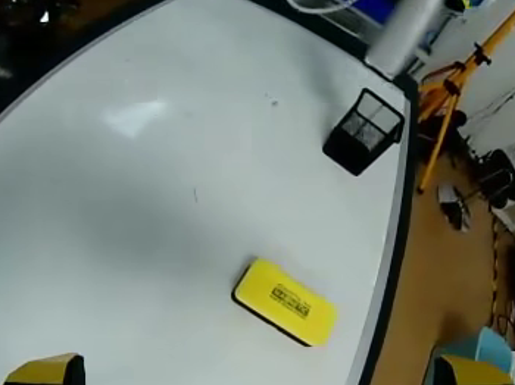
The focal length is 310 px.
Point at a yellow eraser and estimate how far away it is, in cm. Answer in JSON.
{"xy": [278, 300], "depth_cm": 31.5}
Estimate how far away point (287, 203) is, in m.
0.396
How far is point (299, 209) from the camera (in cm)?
39.8
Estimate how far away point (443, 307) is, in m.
1.466
